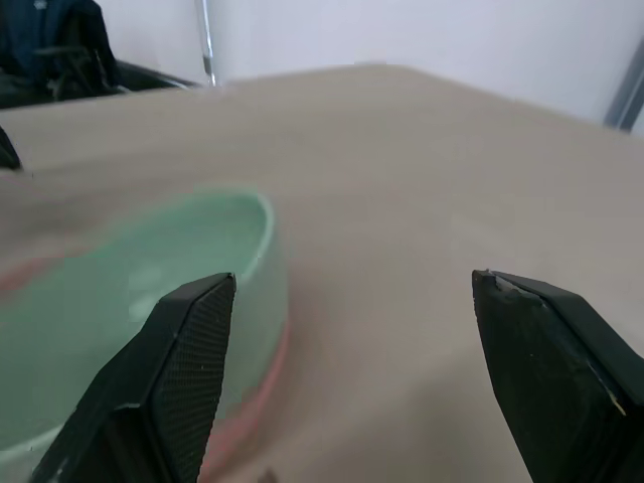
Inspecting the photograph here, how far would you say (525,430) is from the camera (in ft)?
0.239

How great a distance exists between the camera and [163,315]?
7.2 cm

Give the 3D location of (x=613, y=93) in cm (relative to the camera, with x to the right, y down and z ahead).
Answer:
(56.1, -27.8, 74.4)

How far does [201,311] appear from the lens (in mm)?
77

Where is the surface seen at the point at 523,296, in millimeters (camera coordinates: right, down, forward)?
(40, 11, 76)

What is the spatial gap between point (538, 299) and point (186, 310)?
0.065m

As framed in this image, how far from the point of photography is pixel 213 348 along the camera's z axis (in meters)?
0.083

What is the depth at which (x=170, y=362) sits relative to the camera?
2.46 inches

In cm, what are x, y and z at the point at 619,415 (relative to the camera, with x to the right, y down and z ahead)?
(4.2, 2.5, 5.5)

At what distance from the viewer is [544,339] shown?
2.68 inches

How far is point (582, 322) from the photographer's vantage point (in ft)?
0.216

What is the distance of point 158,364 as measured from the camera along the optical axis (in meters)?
0.061

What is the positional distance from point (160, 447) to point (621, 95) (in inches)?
37.17

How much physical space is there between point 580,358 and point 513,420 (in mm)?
23

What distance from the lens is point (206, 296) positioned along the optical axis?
0.081m

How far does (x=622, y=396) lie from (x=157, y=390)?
0.066 meters
